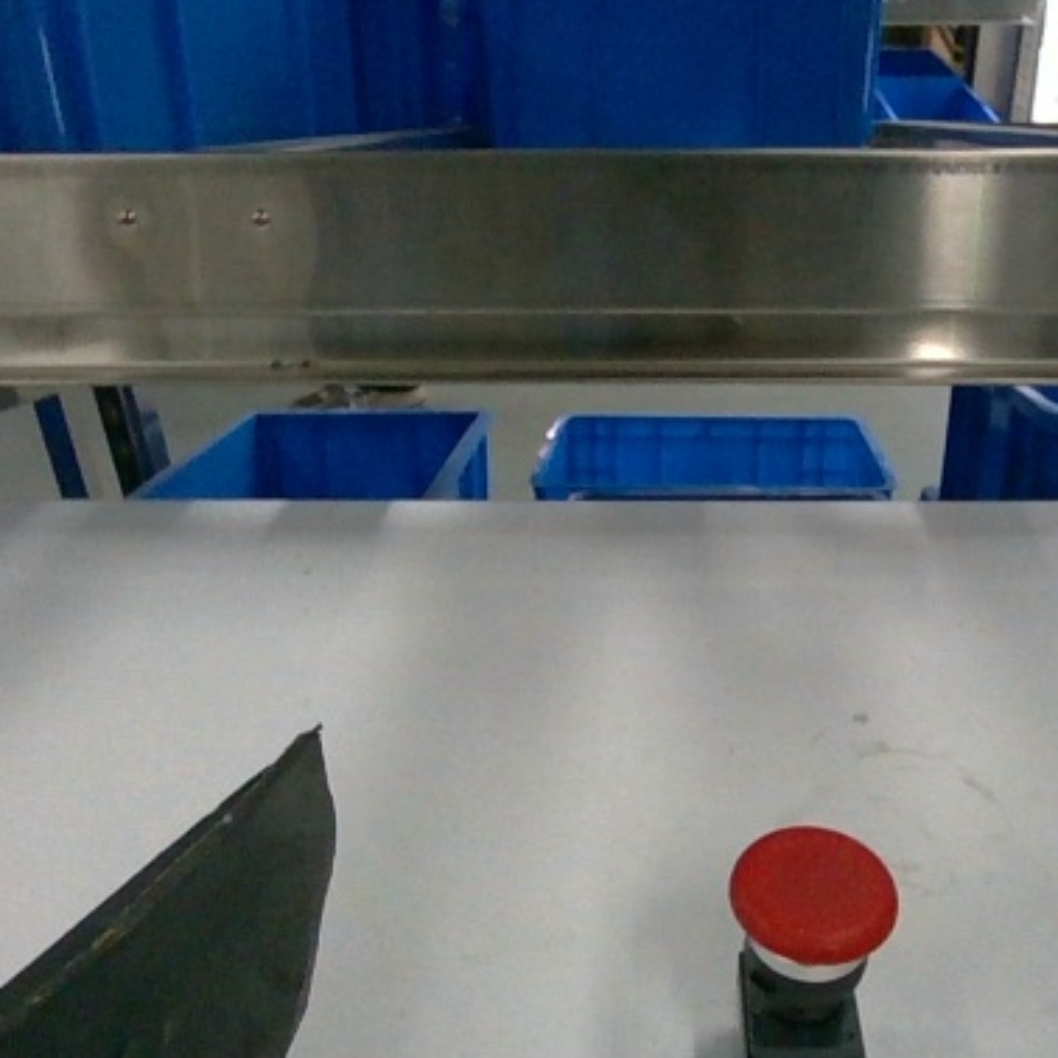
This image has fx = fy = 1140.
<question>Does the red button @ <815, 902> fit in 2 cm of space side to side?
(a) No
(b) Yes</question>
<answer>a</answer>
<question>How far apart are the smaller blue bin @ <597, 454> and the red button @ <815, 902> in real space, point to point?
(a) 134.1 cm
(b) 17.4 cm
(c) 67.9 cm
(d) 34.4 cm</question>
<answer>a</answer>
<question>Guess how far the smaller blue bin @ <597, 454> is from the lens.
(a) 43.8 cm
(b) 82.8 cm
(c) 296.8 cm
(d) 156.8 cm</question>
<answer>d</answer>
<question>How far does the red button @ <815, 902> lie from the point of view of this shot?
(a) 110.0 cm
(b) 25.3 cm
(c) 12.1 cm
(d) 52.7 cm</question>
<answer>b</answer>
